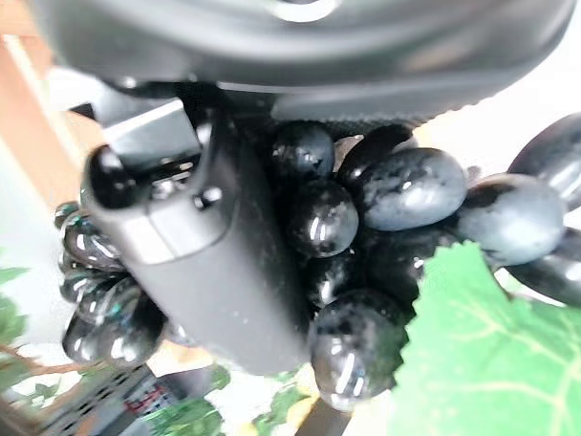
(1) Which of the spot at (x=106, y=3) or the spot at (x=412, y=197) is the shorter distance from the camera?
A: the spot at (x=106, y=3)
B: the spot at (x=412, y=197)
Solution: A
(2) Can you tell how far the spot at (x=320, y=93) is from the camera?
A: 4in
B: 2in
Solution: B
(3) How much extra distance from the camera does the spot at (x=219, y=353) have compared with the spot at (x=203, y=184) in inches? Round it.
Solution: 1in
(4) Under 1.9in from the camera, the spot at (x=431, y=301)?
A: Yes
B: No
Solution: B
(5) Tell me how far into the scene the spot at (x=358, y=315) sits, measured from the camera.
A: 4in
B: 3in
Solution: B
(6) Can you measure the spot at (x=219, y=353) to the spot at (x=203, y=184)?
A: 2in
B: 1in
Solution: A
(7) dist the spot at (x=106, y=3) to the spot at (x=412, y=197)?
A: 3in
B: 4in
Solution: A
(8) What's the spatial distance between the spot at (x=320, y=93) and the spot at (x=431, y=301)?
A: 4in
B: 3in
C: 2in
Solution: C
